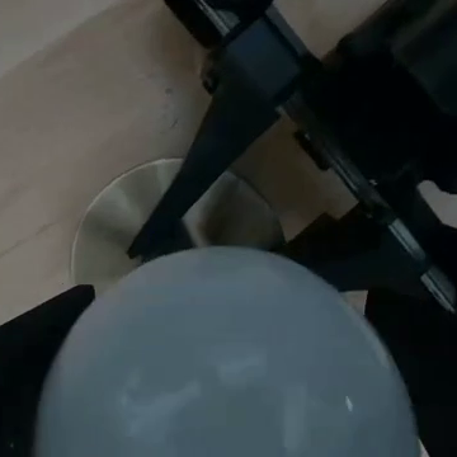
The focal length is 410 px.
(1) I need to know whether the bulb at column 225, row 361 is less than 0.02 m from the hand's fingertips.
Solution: No
